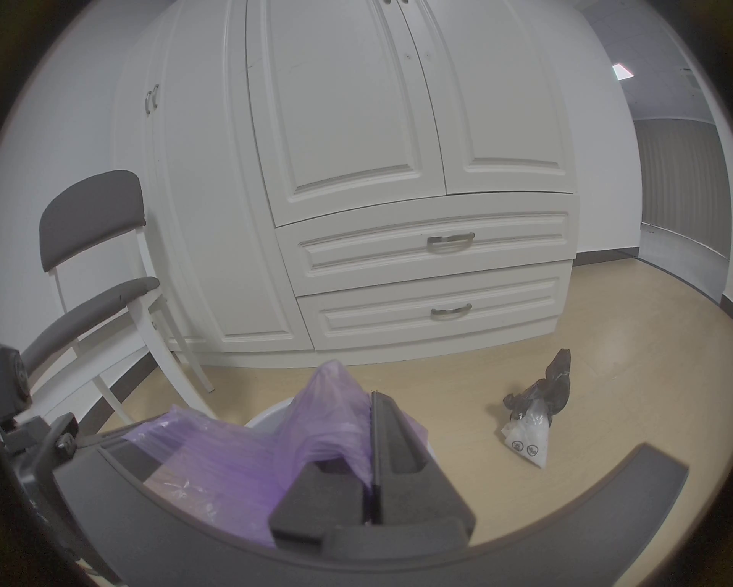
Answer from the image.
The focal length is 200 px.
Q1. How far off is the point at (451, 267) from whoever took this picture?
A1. 44.2 centimeters

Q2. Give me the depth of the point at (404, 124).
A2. 32.8 centimeters

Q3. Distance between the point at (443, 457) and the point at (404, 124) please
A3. 67.6 centimeters

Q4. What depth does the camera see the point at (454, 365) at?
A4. 52.7 centimeters

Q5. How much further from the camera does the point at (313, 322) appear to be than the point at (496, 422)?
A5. 20.5 centimeters

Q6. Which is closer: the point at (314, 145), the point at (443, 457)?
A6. The point at (443, 457)

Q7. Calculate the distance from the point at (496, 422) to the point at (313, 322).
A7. 51.6 centimeters

